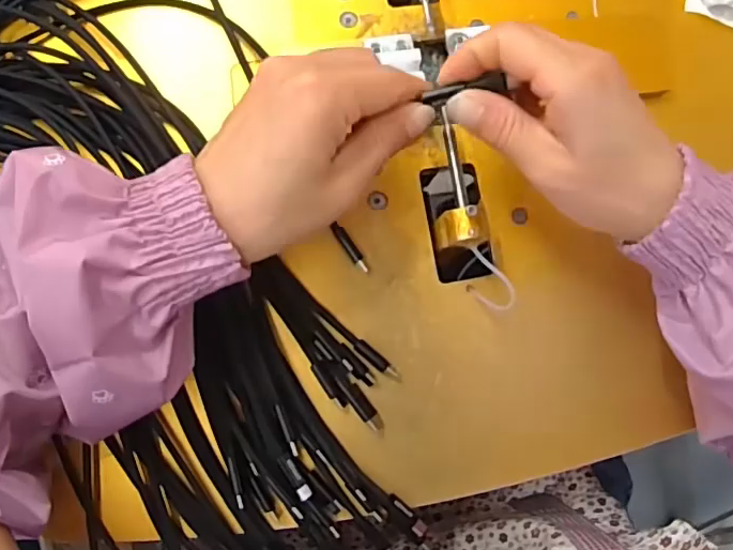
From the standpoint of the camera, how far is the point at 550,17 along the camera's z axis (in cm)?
34.9

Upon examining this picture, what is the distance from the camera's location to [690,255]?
0.244m

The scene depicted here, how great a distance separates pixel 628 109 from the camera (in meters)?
0.235

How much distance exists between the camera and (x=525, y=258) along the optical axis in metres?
0.340

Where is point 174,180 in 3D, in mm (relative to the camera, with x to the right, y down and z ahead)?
(-75, -35, 248)

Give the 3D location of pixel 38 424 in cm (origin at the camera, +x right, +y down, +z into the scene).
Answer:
(-14.9, 7.4, 27.1)

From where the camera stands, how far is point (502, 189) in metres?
0.337

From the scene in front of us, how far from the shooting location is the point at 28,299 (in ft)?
0.736

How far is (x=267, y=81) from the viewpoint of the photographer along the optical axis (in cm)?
24.1

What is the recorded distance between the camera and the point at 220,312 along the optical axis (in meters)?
0.310

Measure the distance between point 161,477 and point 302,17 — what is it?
0.254 meters

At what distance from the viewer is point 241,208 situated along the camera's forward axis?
0.800 feet

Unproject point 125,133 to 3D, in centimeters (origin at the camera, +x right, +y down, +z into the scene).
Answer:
(-12.4, -6.8, 31.5)
